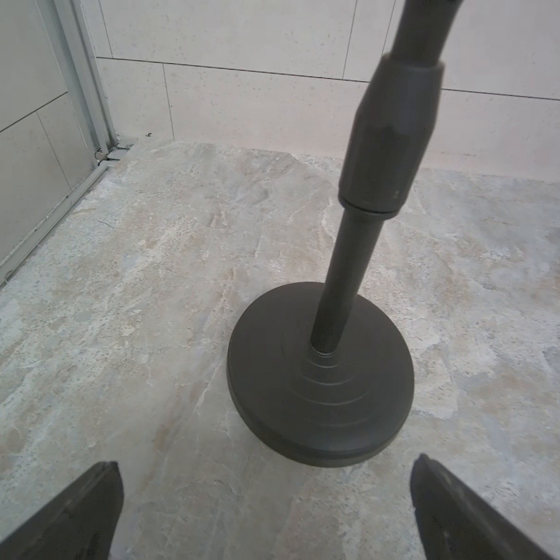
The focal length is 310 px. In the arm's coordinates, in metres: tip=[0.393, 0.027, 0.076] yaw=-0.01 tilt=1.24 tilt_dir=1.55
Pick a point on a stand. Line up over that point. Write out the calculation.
Stand: at (319, 358)
Where the gripper would land: (263, 518)
Gap right in the picture ≈ 0.031 m
Gap up in the picture ≈ 0.069 m
Picture right, in the arm's axes = (cos(yaw), sin(yaw)) = (cos(-0.01), sin(-0.01)) = (1.000, -0.010)
Picture up, in the arm's axes = (-sin(yaw), cos(yaw)) = (0.010, 1.000)
Move = gap right * picture right + gap up * picture up = 0.031 * (1.000, -0.010) + 0.069 * (0.010, 1.000) = (0.032, 0.069) m
New position = tip + move = (0.393, 0.027) + (0.032, 0.069) = (0.425, 0.096) m
Distance to move = sqrt(0.032^2 + 0.069^2) = 0.076 m
Lined up before the move (within 0.02 m)? 0.076 >= 0.02, so no
